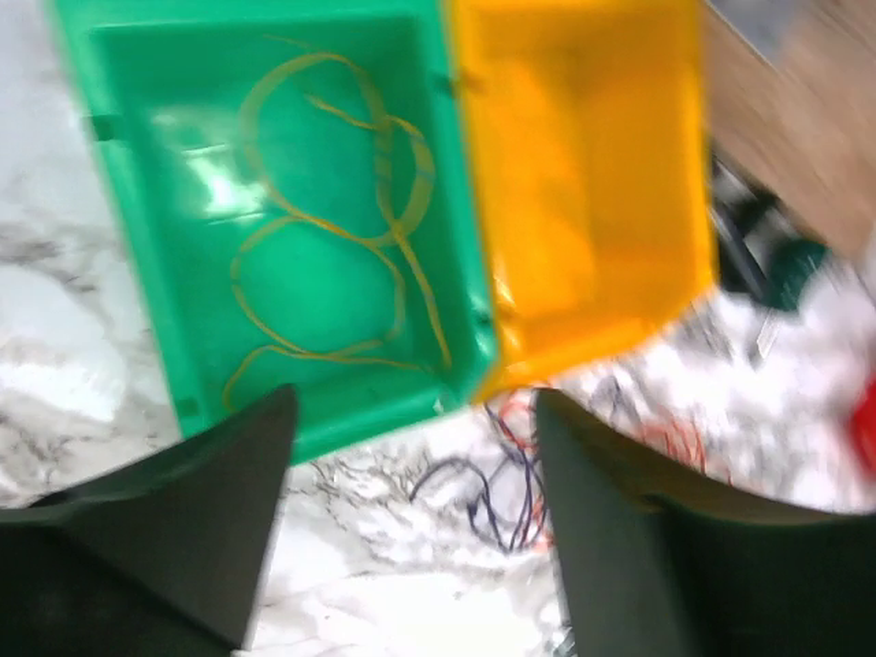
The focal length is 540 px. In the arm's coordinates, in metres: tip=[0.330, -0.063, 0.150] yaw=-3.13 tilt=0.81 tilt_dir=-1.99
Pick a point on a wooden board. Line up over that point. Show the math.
Wooden board: pixel (795, 122)
Spot straight below the gripper: (323, 336)
Gap right in the image ~ 0.313 m
Gap up in the image ~ 0.126 m
Image right, in the arm's axes = (cos(yaw), sin(yaw)) = (cos(-3.13), sin(-3.13)) = (-1.000, -0.012)
Image up, in the arm's axes = (-sin(yaw), cos(yaw)) = (0.012, -1.000)
Move = gap right * image right + gap up * image up = 0.313 * (-1.000, -0.012) + 0.126 * (0.012, -1.000) = (-0.311, -0.130) m
Goal = tip + move = (0.330, -0.063) + (-0.311, -0.130) = (0.019, -0.193) m
Distance to move = sqrt((-0.311)**2 + (-0.130)**2) = 0.337 m
Lined up before the move (within 0.02 m)? 0.337 >= 0.02, so no
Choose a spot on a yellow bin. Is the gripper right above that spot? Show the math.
Yellow bin: pixel (582, 89)
Spot straight below the gripper: (323, 336)
Gap right in the image ~ 0.146 m
Gap up in the image ~ 0.130 m
Image right, in the arm's axes = (cos(yaw), sin(yaw)) = (cos(-3.13), sin(-3.13)) = (-1.000, -0.012)
Image up, in the arm's axes = (-sin(yaw), cos(yaw)) = (0.012, -1.000)
Move = gap right * image right + gap up * image up = 0.146 * (-1.000, -0.012) + 0.130 * (0.012, -1.000) = (-0.144, -0.132) m
Goal = tip + move = (0.330, -0.063) + (-0.144, -0.132) = (0.186, -0.195) m
Distance to move = sqrt((-0.144)**2 + (-0.132)**2) = 0.195 m
Lined up (within 0.02 m)? 0.195 >= 0.02, so no
